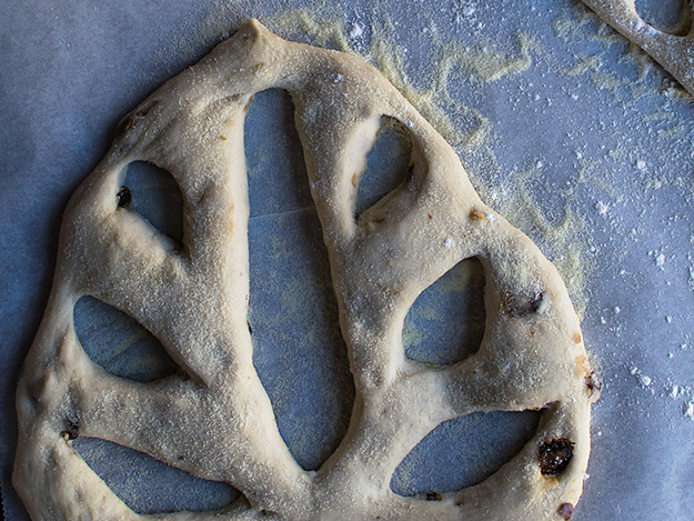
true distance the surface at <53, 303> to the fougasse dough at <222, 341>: 6.2 cm.
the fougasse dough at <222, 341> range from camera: 38.7 cm.
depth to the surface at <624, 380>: 40.1 cm.
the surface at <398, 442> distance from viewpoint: 38.8 cm.
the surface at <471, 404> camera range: 38.9 cm.
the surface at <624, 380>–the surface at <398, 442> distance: 8.6 cm.
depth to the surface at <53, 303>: 39.5 cm.
